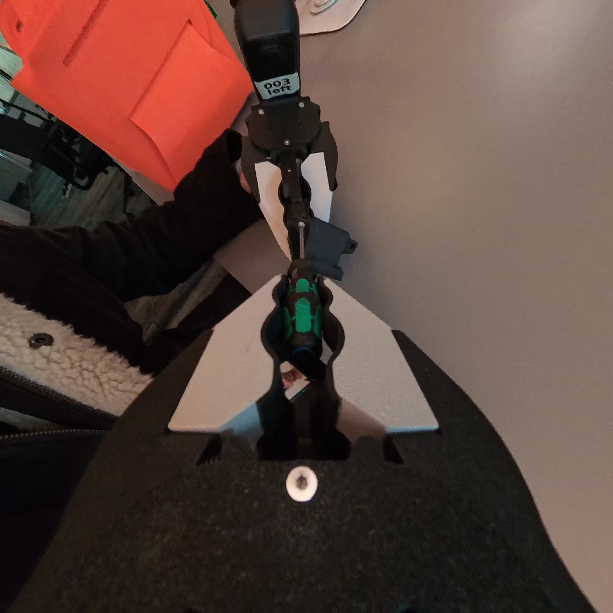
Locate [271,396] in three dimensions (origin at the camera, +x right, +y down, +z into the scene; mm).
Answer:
(-10, 25, 72)

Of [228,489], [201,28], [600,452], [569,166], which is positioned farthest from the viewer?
[201,28]

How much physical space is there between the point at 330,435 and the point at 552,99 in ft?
1.303

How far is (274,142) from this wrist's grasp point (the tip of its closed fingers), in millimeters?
180

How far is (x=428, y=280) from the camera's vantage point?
26.4cm

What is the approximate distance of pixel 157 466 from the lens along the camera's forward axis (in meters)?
0.056

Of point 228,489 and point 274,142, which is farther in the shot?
point 274,142

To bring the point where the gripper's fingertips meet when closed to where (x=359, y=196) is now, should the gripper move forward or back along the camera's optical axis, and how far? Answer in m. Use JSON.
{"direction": "forward", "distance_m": 0.185}

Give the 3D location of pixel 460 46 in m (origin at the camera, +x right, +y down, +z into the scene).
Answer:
(0.194, -0.328, 0.324)

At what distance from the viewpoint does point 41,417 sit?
205 mm

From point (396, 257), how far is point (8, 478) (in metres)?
0.370

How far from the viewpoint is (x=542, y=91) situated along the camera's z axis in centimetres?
26.0

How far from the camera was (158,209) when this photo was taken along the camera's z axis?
0.425 metres

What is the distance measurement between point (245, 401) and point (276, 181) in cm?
23.6

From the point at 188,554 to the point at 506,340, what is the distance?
25.8 cm

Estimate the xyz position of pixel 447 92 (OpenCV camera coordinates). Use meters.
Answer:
(0.172, -0.263, 0.315)

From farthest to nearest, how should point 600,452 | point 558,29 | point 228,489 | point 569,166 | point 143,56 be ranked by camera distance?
point 143,56 > point 558,29 > point 569,166 > point 600,452 > point 228,489

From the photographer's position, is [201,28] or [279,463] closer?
[279,463]

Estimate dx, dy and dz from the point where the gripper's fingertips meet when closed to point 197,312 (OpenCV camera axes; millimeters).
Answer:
(-192, 26, 302)

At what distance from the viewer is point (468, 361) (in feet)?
0.745

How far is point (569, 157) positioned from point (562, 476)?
0.266m

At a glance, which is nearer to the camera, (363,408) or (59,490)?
(363,408)

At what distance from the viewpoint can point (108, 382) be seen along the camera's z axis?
21.1 centimetres

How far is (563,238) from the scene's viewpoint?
21.8cm

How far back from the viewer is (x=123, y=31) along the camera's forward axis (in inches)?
15.07

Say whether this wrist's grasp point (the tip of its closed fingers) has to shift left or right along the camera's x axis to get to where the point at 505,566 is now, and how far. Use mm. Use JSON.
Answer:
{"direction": "right", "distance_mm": 32}

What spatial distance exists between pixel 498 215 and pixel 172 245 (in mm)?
444
